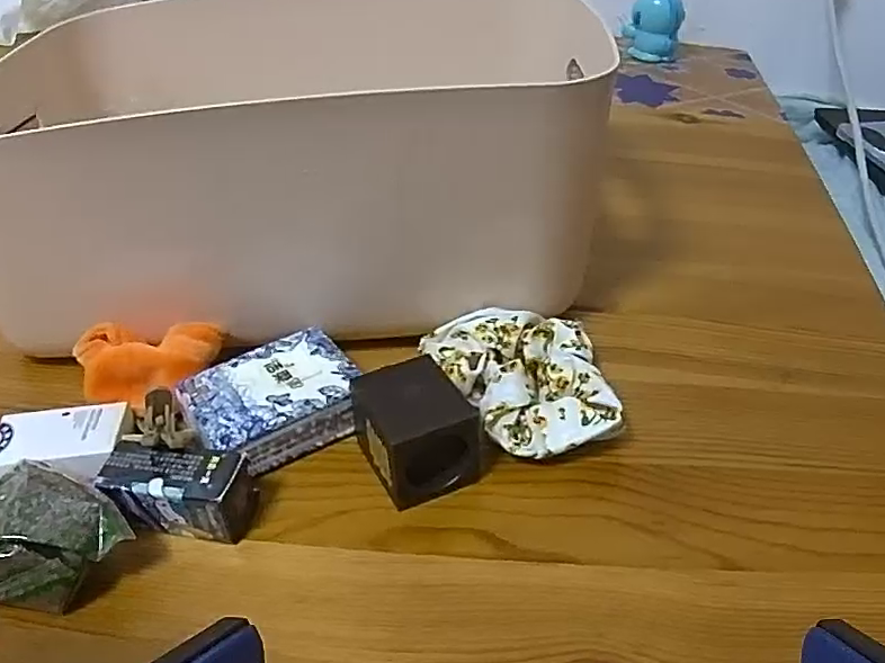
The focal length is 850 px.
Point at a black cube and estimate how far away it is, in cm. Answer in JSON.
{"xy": [414, 421], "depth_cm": 27.9}
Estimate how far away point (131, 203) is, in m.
0.282
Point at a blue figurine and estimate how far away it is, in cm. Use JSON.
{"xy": [659, 15], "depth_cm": 64.5}
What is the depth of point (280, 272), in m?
0.318
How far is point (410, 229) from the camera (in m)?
0.312
